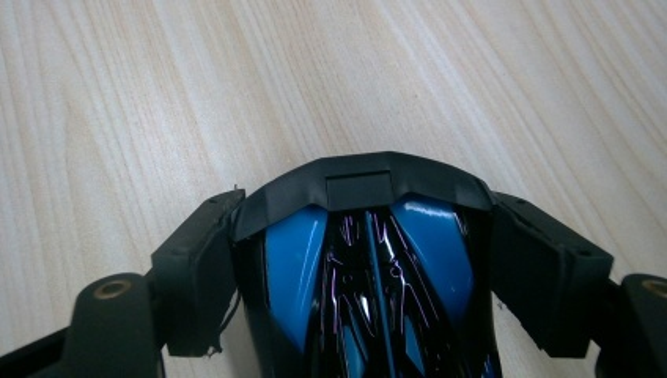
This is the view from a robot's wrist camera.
<question>Compare the depth of the spot at (219,35) and the spot at (153,290). Which is farther?</question>
<answer>the spot at (219,35)</answer>
<question>the depth at the wooden table at (159,95), in centimetres?</question>
<answer>12.4 cm</answer>
<question>In the actual world, the wooden table at (159,95) is how far from the spot at (170,210), in centimetres?</question>
<answer>4.3 cm</answer>
<question>Give me the direct distance from the spot at (81,279) to the spot at (406,241). Use centimetres.</question>
<answer>10.3 cm</answer>
<question>How far do you reckon the spot at (219,35) is from the spot at (153,290), in centimetres?</question>
<answer>10.4 cm</answer>
